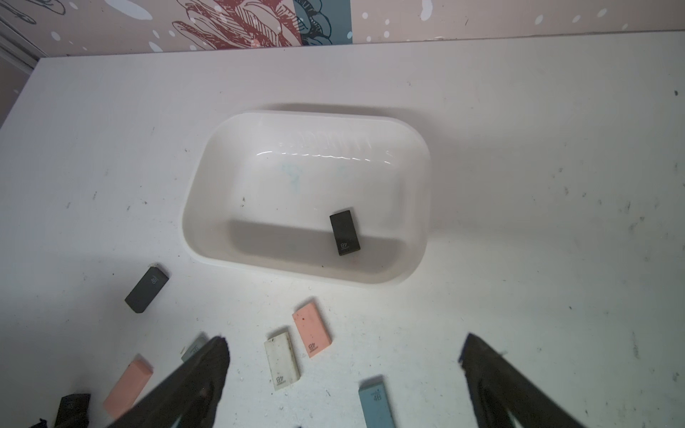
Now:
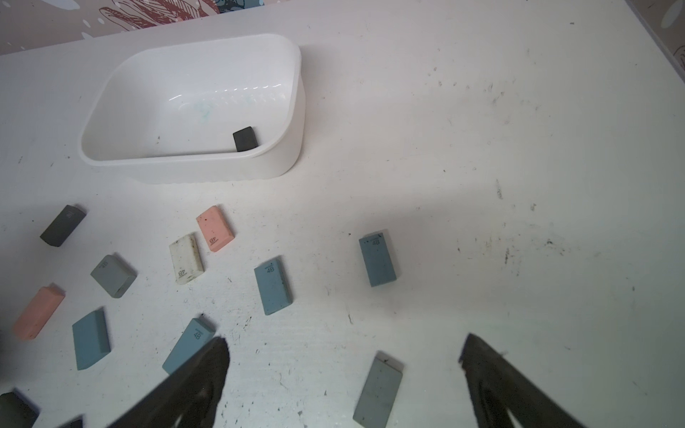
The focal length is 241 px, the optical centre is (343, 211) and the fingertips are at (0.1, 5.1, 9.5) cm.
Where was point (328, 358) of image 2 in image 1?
out of view
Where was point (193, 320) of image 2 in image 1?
out of view
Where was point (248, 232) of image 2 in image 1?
[346, 338]
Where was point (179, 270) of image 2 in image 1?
[277, 376]
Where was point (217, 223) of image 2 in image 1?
[316, 325]
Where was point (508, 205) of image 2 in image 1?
[645, 368]
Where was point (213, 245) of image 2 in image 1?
[312, 352]
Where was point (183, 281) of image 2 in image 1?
[280, 387]
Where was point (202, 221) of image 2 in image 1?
[299, 320]
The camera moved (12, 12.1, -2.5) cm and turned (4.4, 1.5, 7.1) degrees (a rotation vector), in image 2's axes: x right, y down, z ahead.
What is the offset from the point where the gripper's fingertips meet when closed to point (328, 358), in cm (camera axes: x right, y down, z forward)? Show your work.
Match in image 1: out of view, so can't triangulate
Depth: about 21.4 cm
Right of the camera: about -1.4 cm
Down from the camera: about 12.2 cm
Offset = (right, down, depth) - fingertips = (-1.4, 12.2, 21.4) - (0.1, 5.1, 9.5) = (-1.5, 7.1, 11.9) cm
Between the fingers? no
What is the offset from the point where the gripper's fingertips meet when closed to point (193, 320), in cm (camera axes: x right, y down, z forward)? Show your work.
Match in image 1: out of view, so can't triangulate
Depth: about 23.2 cm
Right of the camera: about -14.6 cm
Down from the camera: about 9.8 cm
Offset = (right, down, depth) - fingertips = (-14.6, 9.8, 23.2) - (0.1, 5.1, 9.5) = (-14.7, 4.7, 13.7) cm
Between the fingers? no
